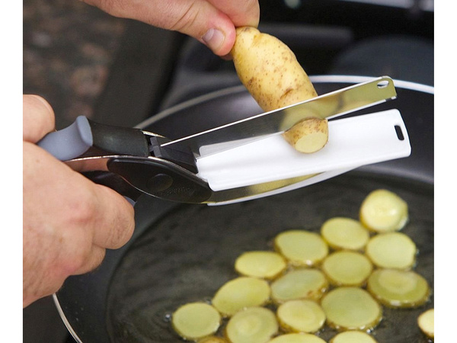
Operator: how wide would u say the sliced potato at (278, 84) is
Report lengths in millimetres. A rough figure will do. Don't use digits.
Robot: thirty-one millimetres
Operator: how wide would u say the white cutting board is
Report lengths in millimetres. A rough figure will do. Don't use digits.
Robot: twenty-nine millimetres
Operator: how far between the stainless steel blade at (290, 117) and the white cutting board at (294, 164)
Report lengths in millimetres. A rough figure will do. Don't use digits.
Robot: twenty-eight millimetres
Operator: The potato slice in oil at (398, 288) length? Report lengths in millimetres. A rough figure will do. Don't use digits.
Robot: thirty-seven millimetres
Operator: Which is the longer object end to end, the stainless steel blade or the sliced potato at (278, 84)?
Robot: the stainless steel blade
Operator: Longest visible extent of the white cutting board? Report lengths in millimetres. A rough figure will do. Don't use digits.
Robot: one hundred fourteen millimetres
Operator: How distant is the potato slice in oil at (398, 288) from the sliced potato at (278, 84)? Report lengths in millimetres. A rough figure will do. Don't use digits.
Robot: one hundred forty millimetres
